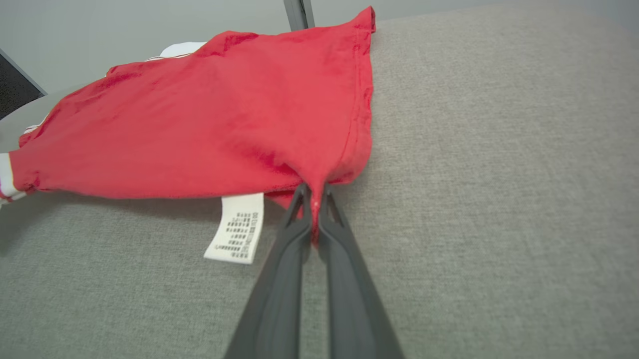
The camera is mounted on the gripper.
How far away does the surface at (422, 40) sit from the point where this was shot? (Unit: mm) No need to be exact. Digits only. 262
the surface at (136, 168) further than 400 mm from cam No
I'd like to know how much farther the surface at (235, 43) is than the surface at (440, 214) from where the camera is. (Unit: mm) No need to be exact. Digits only. 165
